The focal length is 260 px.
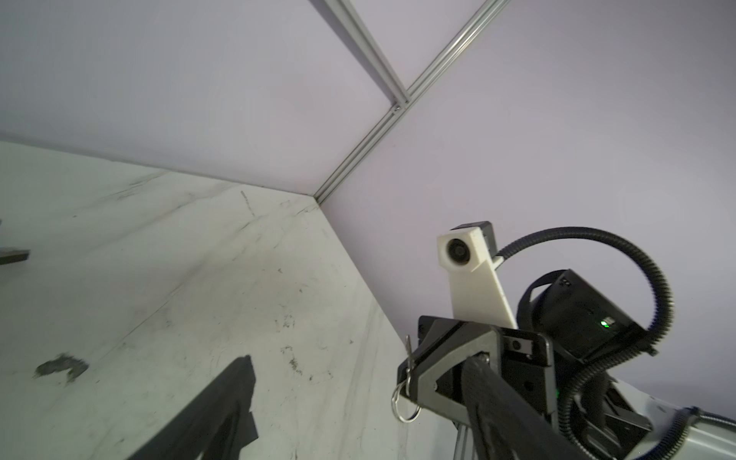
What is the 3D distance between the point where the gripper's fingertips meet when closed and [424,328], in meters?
0.155

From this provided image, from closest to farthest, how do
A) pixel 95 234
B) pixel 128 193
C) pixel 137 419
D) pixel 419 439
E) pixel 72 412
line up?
pixel 72 412, pixel 137 419, pixel 95 234, pixel 128 193, pixel 419 439

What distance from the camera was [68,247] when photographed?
28.9 cm

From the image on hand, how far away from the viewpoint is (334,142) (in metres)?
0.714

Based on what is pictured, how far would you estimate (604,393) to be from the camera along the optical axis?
8.82 inches

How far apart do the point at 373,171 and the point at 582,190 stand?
1.689 ft

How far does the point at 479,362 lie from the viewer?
0.305 ft

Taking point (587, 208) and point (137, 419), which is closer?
point (137, 419)

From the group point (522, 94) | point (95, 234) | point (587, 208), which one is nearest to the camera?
point (95, 234)

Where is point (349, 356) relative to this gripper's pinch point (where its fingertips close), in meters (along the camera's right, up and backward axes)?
(-0.023, -0.187, -0.413)

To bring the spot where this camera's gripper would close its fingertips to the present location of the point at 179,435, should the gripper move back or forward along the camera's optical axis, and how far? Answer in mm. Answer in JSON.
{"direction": "back", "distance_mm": 30}

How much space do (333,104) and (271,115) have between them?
0.152 metres

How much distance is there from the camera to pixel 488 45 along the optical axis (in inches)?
25.63

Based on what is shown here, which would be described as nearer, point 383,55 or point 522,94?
point 383,55

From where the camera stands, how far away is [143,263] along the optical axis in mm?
336

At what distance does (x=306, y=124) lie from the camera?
60.5 cm

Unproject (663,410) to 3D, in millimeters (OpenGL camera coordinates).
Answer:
(287, -164, -246)

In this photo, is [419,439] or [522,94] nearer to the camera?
[419,439]

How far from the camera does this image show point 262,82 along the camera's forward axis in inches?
18.36

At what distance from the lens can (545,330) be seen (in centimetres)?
23.2

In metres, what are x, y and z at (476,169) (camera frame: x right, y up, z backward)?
(0.298, 0.139, -0.670)

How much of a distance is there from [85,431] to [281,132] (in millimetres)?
511

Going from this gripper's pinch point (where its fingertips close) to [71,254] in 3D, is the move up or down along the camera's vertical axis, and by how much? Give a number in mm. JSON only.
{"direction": "up", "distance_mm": 22}

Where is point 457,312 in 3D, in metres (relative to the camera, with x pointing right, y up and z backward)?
(0.087, -0.073, -0.234)

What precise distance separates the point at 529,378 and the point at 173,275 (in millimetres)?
416

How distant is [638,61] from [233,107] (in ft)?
2.658

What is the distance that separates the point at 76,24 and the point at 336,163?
56.9 centimetres
